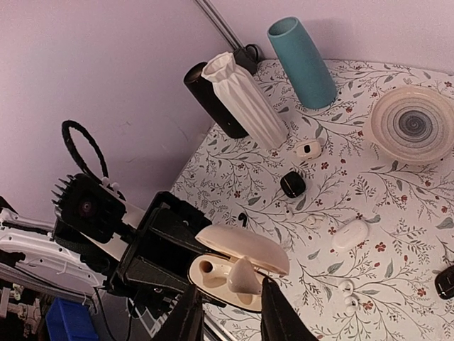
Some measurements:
Prompt: Guess how far the lid at pixel (237, 243) is from the lens. Measure in inches.
Response: ~5 in

Prompt: What would the lid at pixel (237, 243) measure tip to tip, in inches?
Response: ~2 in

Prompt: Tell me: the teal vase at pixel (299, 55) or the black cylinder at pixel (201, 88), which is nearer the camera?
Response: the teal vase

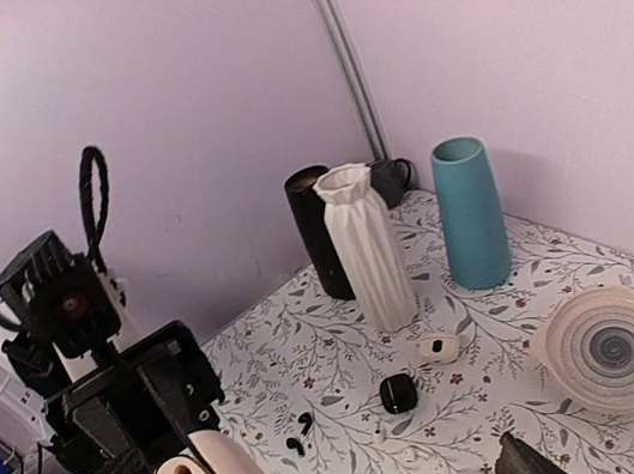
Prompt: Guess how far the white vase at pixel (357, 223) is from the lens. Measure in inches.
Response: ~19 in

Prompt: Tell me: the black cylinder at pixel (307, 206) or the teal vase at pixel (466, 190), which is nearer the camera?
Response: the teal vase

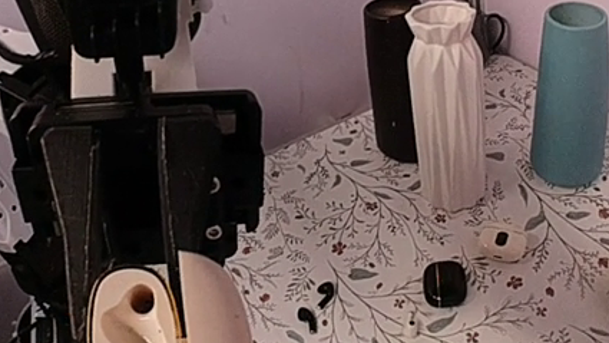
Prompt: Guess how far the black cylinder at pixel (389, 38) is from the lens. Measure in inches.
Response: ~22 in

